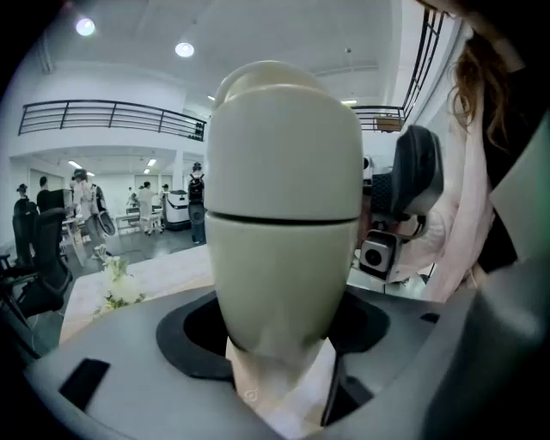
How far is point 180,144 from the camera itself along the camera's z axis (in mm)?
3204

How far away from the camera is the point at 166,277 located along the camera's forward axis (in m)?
0.318

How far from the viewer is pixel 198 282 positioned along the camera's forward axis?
0.331m

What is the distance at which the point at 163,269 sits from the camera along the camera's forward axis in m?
0.352

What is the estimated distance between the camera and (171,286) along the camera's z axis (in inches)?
11.29

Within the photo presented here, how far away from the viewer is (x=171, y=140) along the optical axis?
9.687 feet

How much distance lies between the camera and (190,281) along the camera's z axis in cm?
32.7
